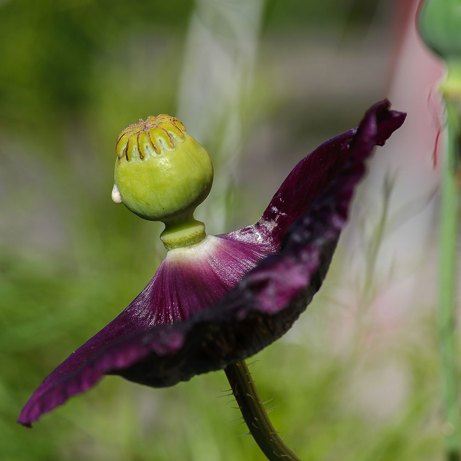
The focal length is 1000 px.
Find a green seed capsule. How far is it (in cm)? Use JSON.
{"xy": [162, 176], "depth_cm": 22.5}
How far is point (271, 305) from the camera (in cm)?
18.9
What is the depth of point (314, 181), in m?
0.237
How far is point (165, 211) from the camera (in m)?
0.227
